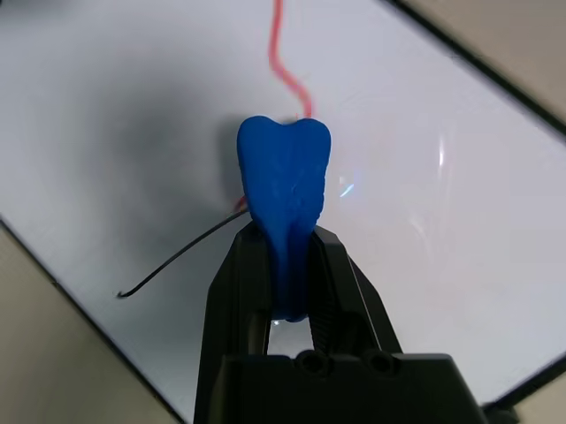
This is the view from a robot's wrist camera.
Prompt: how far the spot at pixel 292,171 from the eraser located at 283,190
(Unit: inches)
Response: 0.3 inches

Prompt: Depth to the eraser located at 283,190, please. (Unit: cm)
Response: 12.3 centimetres

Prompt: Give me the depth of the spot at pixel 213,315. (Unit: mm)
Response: 83 millimetres

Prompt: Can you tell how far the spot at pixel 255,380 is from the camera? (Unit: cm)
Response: 6.2 centimetres

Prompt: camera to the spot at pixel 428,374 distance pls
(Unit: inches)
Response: 2.6 inches

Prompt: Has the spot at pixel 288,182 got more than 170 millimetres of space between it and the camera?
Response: no

